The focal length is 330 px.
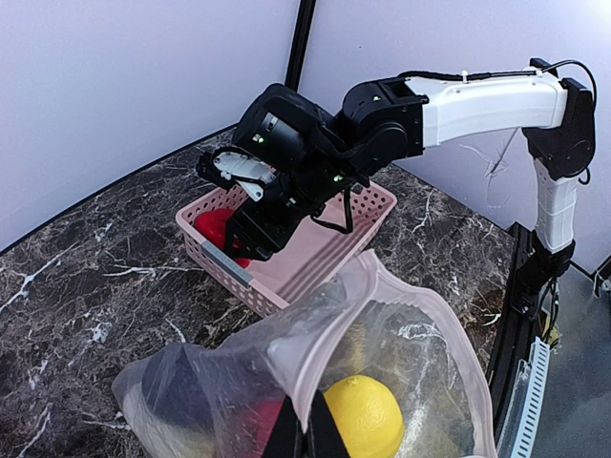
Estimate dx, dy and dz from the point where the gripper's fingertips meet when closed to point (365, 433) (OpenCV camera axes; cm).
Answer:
(4.1, 7.6, 8.7)

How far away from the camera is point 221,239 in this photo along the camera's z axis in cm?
42.1

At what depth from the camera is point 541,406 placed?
1.200 ft

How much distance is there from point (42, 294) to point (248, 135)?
0.379 metres

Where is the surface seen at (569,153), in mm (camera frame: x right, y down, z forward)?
(316, -90, 281)

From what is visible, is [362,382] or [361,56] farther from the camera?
[361,56]

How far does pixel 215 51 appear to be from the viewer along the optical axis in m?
0.611

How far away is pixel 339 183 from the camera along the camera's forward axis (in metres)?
0.314

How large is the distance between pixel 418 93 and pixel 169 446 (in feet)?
1.354

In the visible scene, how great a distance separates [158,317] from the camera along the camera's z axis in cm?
39.1

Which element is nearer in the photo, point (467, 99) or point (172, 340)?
point (467, 99)

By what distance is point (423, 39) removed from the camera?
2.064 feet

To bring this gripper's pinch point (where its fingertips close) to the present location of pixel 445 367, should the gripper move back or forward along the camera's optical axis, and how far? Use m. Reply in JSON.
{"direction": "forward", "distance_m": 0.094}

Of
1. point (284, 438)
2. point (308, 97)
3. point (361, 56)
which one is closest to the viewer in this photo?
point (284, 438)

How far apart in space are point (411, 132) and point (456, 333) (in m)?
0.177

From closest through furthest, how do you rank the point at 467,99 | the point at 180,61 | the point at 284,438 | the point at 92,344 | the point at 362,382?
1. the point at 284,438
2. the point at 362,382
3. the point at 467,99
4. the point at 92,344
5. the point at 180,61

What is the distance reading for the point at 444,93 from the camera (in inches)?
10.19

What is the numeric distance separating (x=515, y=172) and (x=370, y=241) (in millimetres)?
440

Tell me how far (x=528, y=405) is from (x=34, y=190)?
2.853 feet

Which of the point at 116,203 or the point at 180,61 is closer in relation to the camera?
the point at 116,203

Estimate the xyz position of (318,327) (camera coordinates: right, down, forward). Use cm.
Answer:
(0.6, 2.8, 9.1)

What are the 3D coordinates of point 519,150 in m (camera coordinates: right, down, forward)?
(0.521, -0.187, 0.630)

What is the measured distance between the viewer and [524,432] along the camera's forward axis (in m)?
0.335

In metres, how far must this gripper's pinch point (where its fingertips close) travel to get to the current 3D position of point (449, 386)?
0.140

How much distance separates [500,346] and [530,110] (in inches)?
14.71

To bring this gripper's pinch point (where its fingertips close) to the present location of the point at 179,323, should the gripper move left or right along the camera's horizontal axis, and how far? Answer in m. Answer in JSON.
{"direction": "left", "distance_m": 0.155}

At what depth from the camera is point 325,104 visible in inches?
34.50
